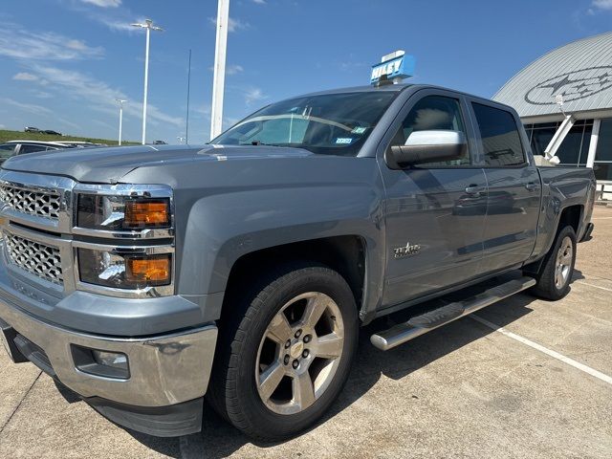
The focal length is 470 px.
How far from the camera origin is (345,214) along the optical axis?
2430 millimetres

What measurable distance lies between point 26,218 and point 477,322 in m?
3.86

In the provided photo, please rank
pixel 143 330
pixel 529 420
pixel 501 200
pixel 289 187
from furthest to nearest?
1. pixel 501 200
2. pixel 529 420
3. pixel 289 187
4. pixel 143 330

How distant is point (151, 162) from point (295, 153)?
0.86m

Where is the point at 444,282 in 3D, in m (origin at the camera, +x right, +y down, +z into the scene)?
(0.97, 0.37, 3.29)

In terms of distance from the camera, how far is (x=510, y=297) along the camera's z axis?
17.6 ft

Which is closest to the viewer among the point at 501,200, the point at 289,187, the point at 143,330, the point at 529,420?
the point at 143,330

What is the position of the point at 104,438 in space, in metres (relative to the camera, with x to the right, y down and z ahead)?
(-1.03, 1.06, 2.38)

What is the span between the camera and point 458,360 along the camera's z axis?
11.6 feet

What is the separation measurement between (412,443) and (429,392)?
23.9 inches

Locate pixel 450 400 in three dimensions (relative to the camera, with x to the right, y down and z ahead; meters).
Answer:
(0.91, 1.07, 2.93)

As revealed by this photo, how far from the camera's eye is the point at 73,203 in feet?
6.18

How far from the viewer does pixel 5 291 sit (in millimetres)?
2277

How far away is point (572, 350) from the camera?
3.87 metres

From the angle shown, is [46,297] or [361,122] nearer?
[46,297]

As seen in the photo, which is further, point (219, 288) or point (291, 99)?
point (291, 99)

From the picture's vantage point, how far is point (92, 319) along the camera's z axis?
1838 mm

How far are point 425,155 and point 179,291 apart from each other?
160 centimetres

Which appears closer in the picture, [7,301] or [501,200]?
[7,301]

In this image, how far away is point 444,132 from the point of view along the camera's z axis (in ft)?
8.82

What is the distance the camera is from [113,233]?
182 centimetres

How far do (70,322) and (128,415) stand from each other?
471 millimetres

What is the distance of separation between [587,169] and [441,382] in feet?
12.5
